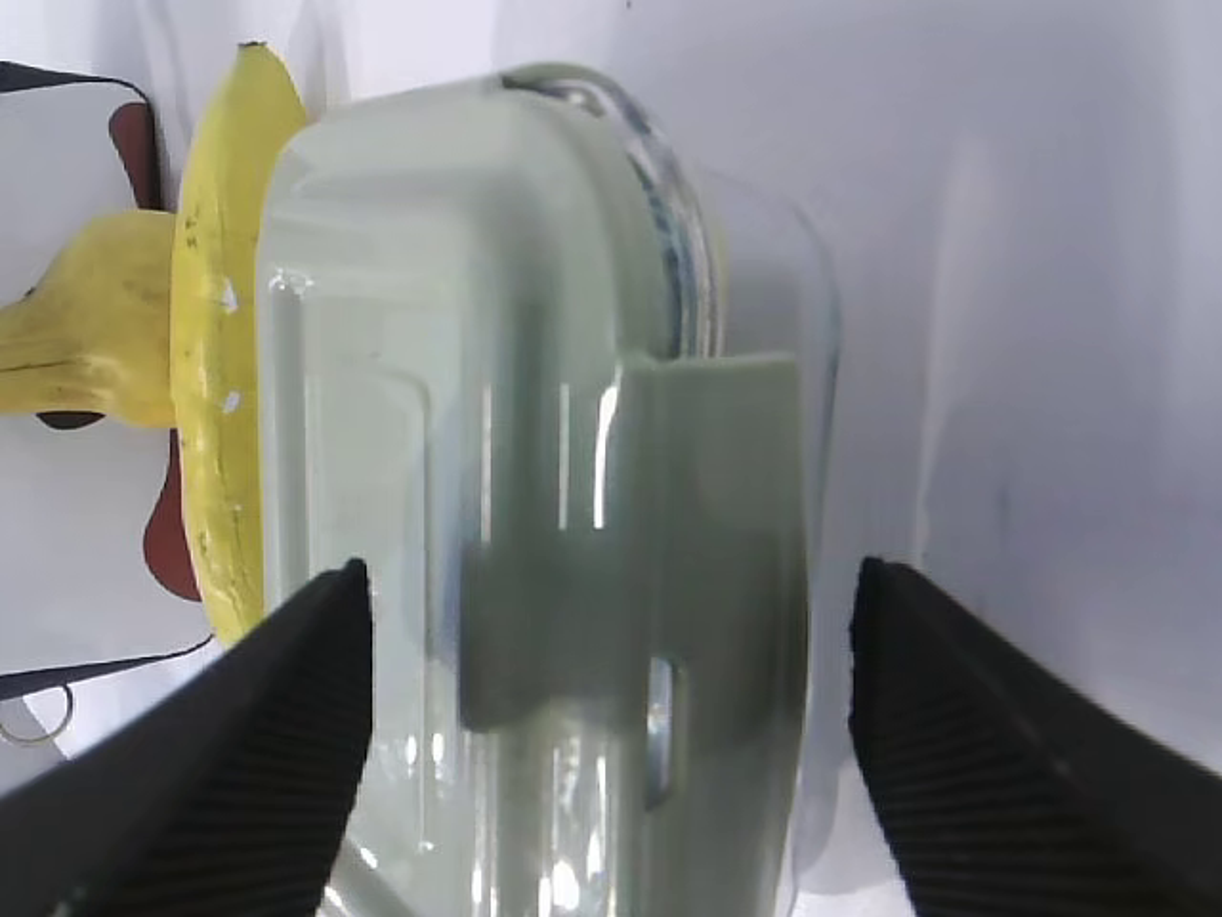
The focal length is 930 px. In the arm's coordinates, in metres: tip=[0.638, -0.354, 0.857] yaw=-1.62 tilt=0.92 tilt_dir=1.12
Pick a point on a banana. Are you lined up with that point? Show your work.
Banana: pixel (252, 115)
Where the gripper would land if it went straight down: (606, 620)
Gap right in the picture ≈ -0.165 m
Gap up in the picture ≈ 0.091 m
Picture right, in the arm's axes = (cos(yaw), sin(yaw)) = (cos(-1.62), sin(-1.62)) = (-0.049, -0.999)
Picture up, in the arm's axes = (-sin(yaw), cos(yaw)) = (0.999, -0.049)
Move = gap right · picture right + gap up · picture up = -0.165 · (-0.049, -0.999) + 0.091 · (0.999, -0.049) = (0.099, 0.160) m
New position = tip + move = (0.638, -0.354) + (0.099, 0.160) = (0.737, -0.194) m
Length of the move = √(0.099² + 0.160²) = 0.188 m
Lined up (within 0.02 m)? 0.188 ≥ 0.02, so no
